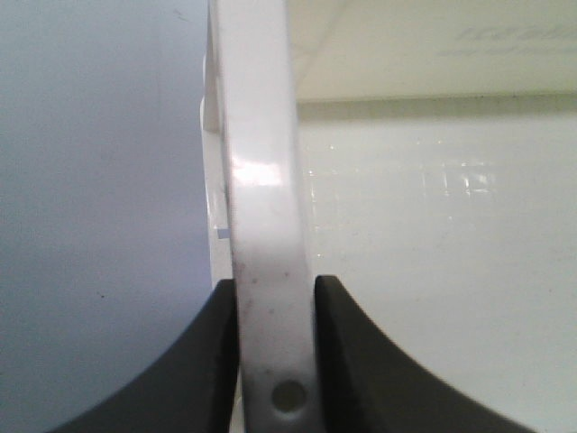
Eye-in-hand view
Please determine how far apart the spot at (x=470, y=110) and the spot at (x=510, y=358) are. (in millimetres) 185 millimetres
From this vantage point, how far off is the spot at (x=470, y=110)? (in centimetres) 34.7 centimetres
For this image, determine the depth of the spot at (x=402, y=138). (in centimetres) 33.4 centimetres
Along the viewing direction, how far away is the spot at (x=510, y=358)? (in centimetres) 31.7 centimetres
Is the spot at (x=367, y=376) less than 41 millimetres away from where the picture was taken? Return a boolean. false
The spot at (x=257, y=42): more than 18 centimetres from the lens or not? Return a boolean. false
